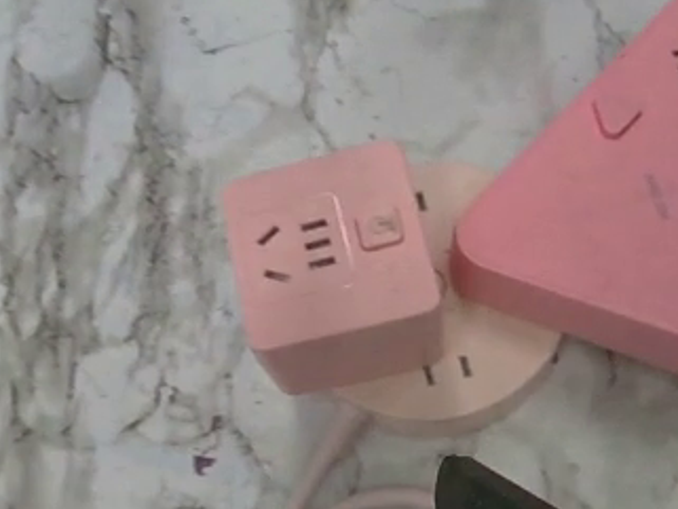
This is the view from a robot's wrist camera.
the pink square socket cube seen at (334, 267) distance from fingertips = 11.9 cm.
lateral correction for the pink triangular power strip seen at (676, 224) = Right.
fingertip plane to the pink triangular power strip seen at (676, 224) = 11.8 cm.
